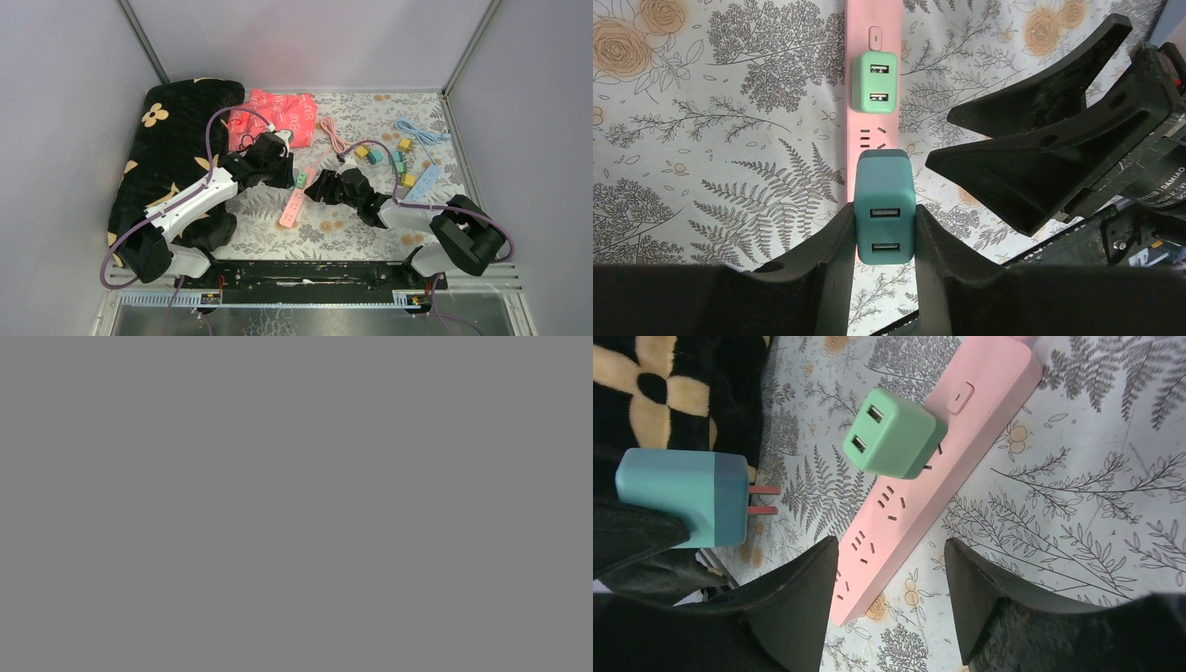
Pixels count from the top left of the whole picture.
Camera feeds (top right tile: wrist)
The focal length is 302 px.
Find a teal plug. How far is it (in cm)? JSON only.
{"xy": [885, 210], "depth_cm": 12.6}
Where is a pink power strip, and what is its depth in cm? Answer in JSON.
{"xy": [873, 133], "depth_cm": 25.1}
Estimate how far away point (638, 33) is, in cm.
21.6
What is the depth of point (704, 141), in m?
0.243
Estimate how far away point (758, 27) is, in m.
0.236
